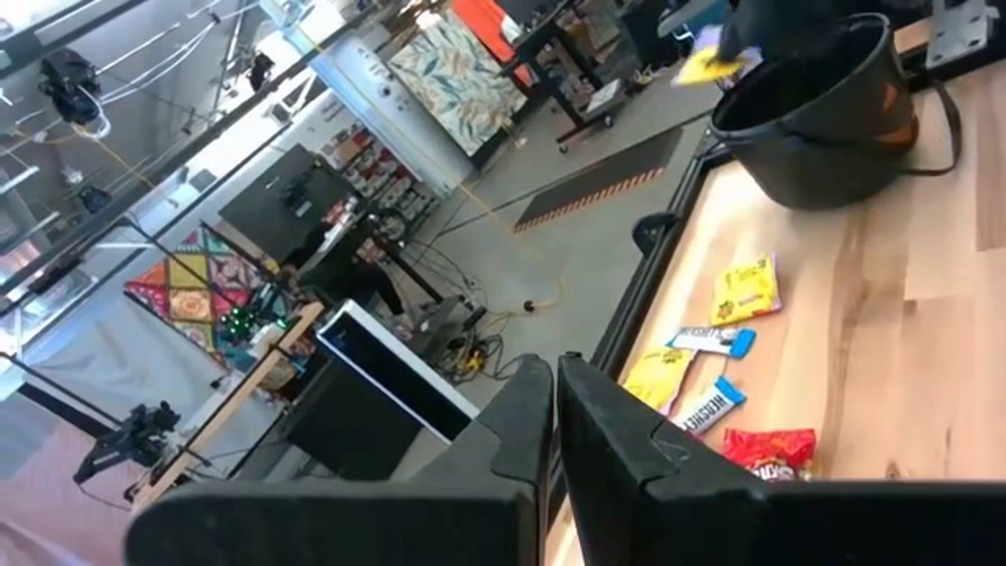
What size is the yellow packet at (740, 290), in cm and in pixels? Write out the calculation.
Actual span ~ 6.6 cm
Opposite edges: (714, 297), (777, 281)
Span in pixels = sqrt((777 - 714)**2 + (297 - 281)**2) = 65 px
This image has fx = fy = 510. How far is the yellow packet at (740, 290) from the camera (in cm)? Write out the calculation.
Distance = focal length * actual span / span in pixels = 510 * 6.6 / 65 = 51.8 cm
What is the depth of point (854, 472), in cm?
34.7
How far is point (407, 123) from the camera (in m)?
5.590
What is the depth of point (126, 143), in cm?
413.2
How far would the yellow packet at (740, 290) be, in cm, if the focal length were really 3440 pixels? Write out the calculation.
Distance = focal length * actual span / span in pixels = 3440 * 6.6 / 65 = 349.3 cm
